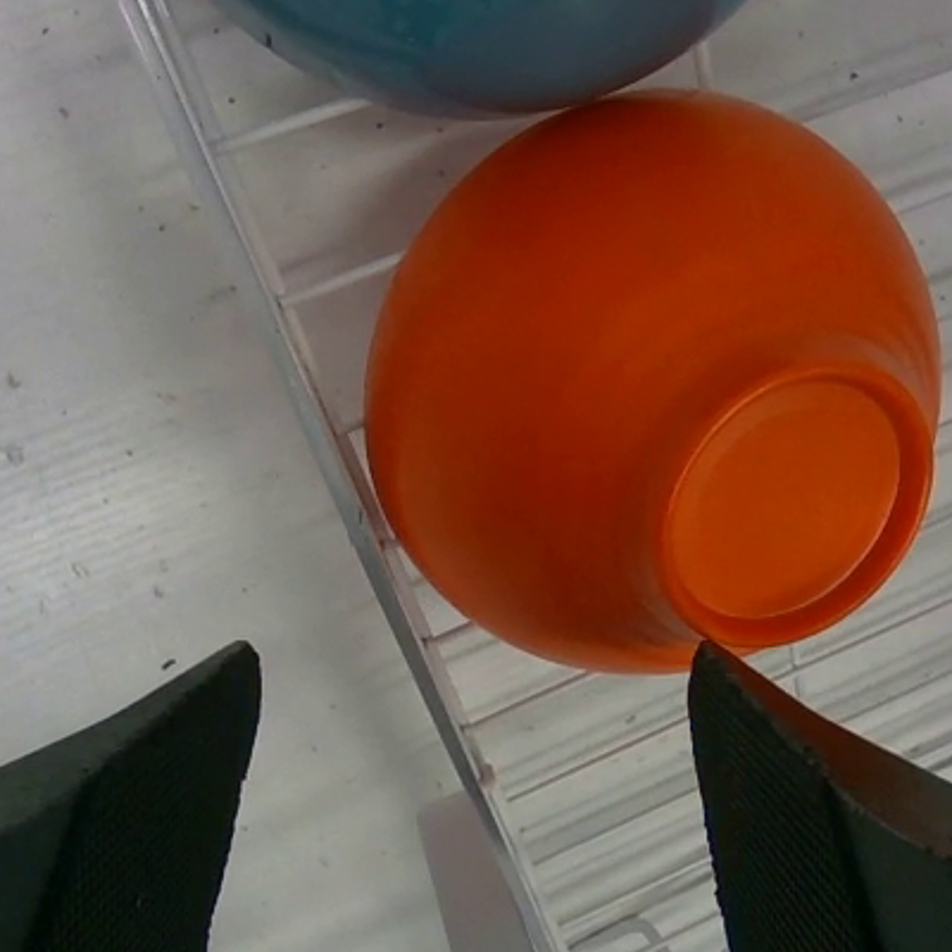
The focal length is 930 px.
Side of the orange bowl near (655, 360) with respect to the end effector: left or right?
1. right
2. left

1. right

Depth of the blue bowl near (443, 41) from the viewer?
1. 4.7 inches
2. 7.3 inches

1. 4.7 inches

For this frame, decide whether the end effector is aligned with the blue bowl near (443, 41) to within 2 inches.
1. Yes
2. No

2. No

